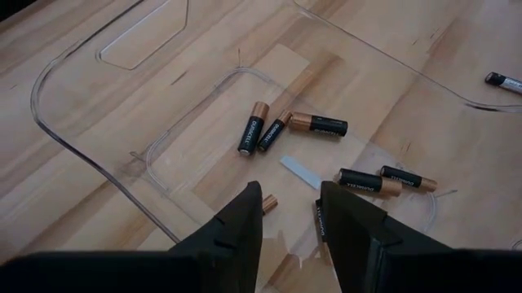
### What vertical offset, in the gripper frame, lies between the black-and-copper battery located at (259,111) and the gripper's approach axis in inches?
Up: 0.3 inches

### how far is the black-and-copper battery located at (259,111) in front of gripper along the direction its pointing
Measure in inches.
5.3 inches

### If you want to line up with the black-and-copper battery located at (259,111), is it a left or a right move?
Left

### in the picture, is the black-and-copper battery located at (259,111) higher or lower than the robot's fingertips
Higher

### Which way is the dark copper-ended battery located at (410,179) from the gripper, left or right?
Right

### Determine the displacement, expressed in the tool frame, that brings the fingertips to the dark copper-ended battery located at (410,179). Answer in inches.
Right: 4.4 inches; down: 1.7 inches; forward: 3.9 inches

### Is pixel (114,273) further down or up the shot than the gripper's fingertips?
Down

